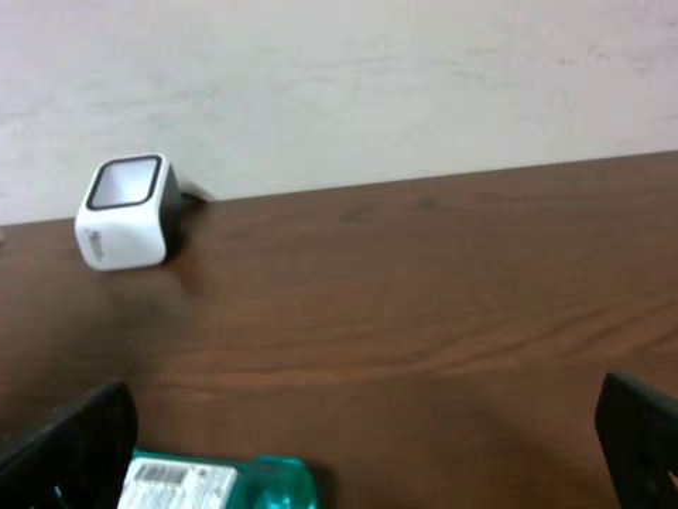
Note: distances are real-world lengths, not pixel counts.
dist point x=153, y=84 to point x=225, y=262: 23.9 centimeters.
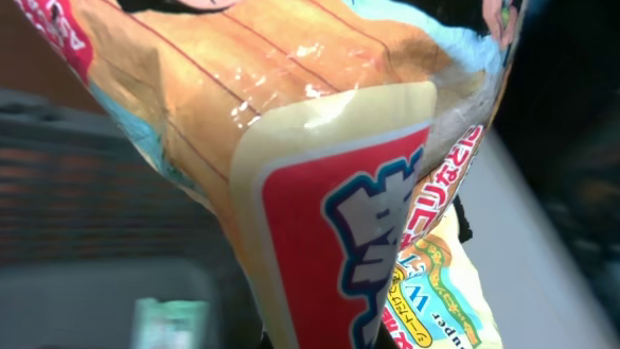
dist point x=475, y=187 to point x=125, y=300: 54.5 centimeters.
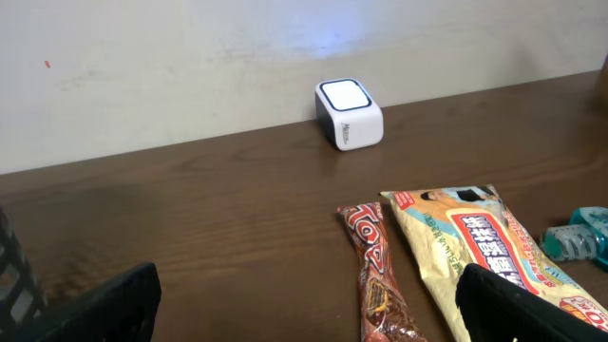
dist point x=572, y=91 to point x=409, y=44: 41.3 centimeters.
